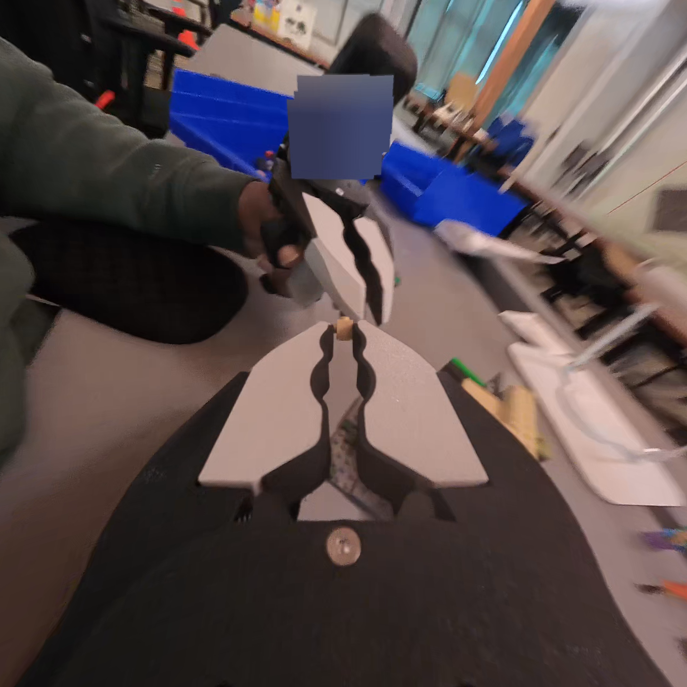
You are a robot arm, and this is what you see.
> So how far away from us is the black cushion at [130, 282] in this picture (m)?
0.234 m
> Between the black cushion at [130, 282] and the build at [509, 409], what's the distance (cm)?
30.0 cm
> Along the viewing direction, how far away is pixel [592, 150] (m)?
4.062 m
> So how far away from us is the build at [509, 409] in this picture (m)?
0.190 m
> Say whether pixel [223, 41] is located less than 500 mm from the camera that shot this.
no
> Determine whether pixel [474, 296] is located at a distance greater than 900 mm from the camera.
no
